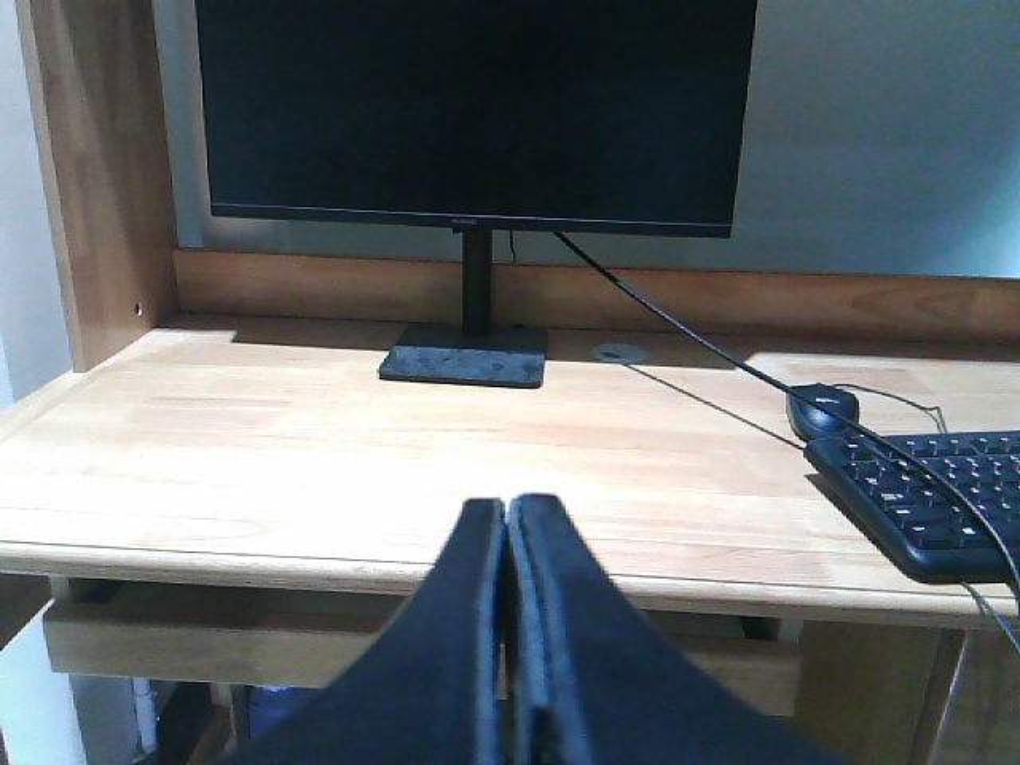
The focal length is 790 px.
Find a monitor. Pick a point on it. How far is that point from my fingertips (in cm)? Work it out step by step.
Where the fingertips would meet: pixel (513, 553), depth: about 12.0 cm
Monitor: pixel (477, 104), depth: about 78.1 cm
Forward = object depth - fingertip depth = 78.1 - 12.0 = 66.1 cm
Right of the fingertips: about -3.5 cm
Down from the fingertips: about -28.1 cm
Total distance = sqrt(forward^2 + right^2 + down^2) = sqrt(66.1^2 + (-3.5)^2 + (-28.1)^2) = 71.9 cm
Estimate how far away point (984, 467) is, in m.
0.606
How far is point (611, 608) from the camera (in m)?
0.085
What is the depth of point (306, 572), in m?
0.523
